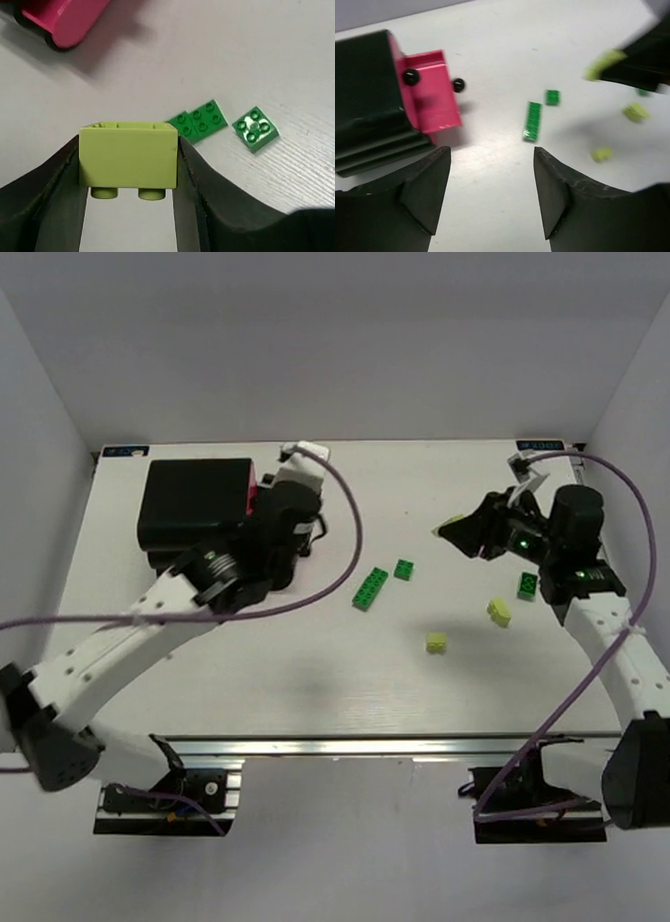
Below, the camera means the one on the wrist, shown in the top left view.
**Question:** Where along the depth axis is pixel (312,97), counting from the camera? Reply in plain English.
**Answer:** Relative to the camera, pixel (312,97) sits at a depth of 37 cm.

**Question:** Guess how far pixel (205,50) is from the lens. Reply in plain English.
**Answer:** Pixel (205,50) appears at a camera distance of 44 cm.

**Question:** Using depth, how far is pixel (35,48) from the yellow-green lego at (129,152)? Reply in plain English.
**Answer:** In the real scene, pixel (35,48) and the yellow-green lego at (129,152) are separated by 50 cm, point to point.

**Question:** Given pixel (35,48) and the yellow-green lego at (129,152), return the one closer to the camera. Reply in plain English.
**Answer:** Of pixel (35,48) and the yellow-green lego at (129,152), the one in front from the camera's view is the yellow-green lego at (129,152).

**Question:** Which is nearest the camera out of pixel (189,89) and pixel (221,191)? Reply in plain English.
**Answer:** Pixel (189,89) and pixel (221,191) differ in depth, and the closer of them is pixel (221,191).

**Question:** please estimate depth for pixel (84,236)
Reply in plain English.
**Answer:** The z-distance from the camera to pixel (84,236) is 42 cm.

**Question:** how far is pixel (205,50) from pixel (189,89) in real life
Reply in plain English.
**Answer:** Between pixel (189,89) and pixel (205,50), the distance is 5 cm.

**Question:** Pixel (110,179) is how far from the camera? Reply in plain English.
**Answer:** Pixel (110,179) sits 12 cm from the camera.

